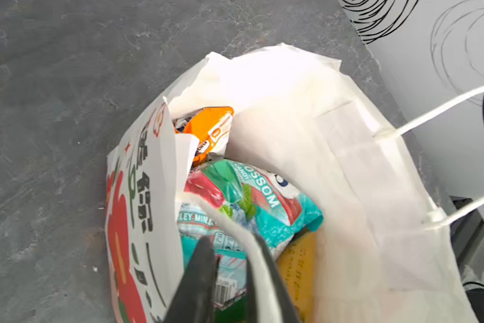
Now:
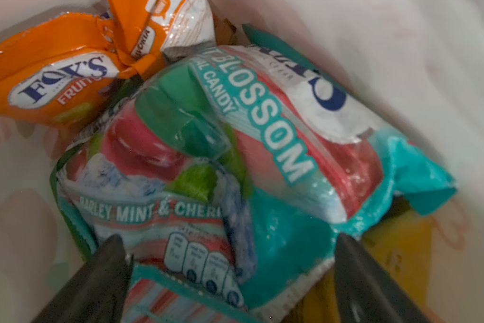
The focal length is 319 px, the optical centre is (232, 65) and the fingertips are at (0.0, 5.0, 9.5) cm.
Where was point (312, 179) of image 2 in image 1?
[279, 207]
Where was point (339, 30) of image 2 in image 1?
[288, 157]
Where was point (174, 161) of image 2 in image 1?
[221, 197]
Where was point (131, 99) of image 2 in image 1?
[198, 170]
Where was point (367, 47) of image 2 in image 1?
[298, 164]
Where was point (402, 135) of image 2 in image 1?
[307, 197]
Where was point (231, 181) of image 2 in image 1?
[244, 210]
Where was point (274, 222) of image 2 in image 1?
[266, 220]
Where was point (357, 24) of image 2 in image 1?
[297, 150]
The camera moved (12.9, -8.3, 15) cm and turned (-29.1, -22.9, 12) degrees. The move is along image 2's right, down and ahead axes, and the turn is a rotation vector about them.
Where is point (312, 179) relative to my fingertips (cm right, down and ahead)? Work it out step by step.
In image 1: (279, 207)
Lens distortion: small, but non-square pixels can throw off triangulation
Depth: about 10.4 cm
Right of the camera: about 2.6 cm
Down from the camera: about 3.5 cm
Offset = (right, down, depth) - fingertips = (2.6, 3.5, 10.4) - (0.0, 5.0, 9.5) = (2.6, -1.5, 0.9) cm
Between the fingers? maybe
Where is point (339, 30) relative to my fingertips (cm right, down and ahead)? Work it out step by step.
In image 1: (288, 157)
Lens distortion: small
Without the rotation = (288, 157) rotated by (29.1, 22.9, -12) degrees = (443, -40)
Disparity in x = 443 - 339 = 104 px
Pixels from centre = 443 - 232 = 211 px
Depth = (focal length * move right - pixels from centre * move ahead) / disparity = (319 * 12.9 - 211 * 15) / 104 = (4115.1 - 3165) / 104 = 950.1 / 104 = 9.1 cm
Right of the camera = (x - centre x) * depth / focal length = (339 - 232) * 9.1 / 319 = 3.1 cm
Down from the camera = (y - centre y) * depth / focal length = (30 - 65) * 9.1 / 319 = -1.0 cm
Offset = (right, down, depth) - fingertips = (3.1, -1.0, 9.1) - (0.0, 5.0, 9.5) = (3.1, -6.0, -0.4) cm
Between the fingers? no
